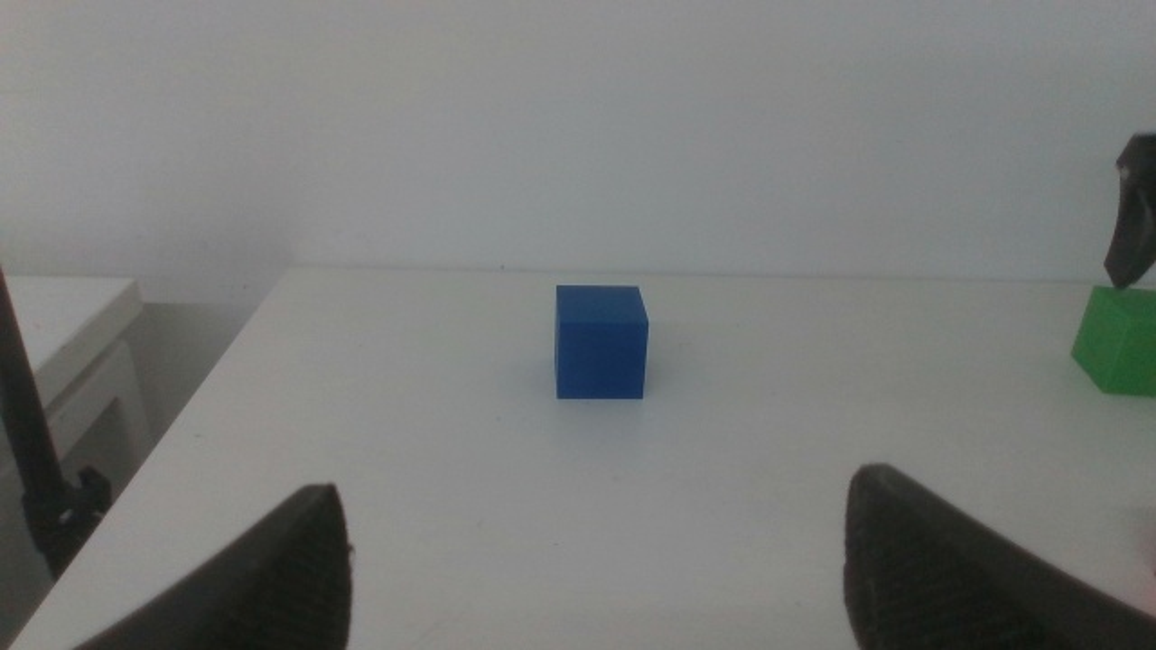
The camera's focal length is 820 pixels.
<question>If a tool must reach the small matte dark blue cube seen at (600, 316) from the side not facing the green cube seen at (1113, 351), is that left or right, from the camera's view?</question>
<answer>Left.</answer>
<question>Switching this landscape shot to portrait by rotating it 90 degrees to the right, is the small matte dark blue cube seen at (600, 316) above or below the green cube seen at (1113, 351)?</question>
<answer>Above.</answer>
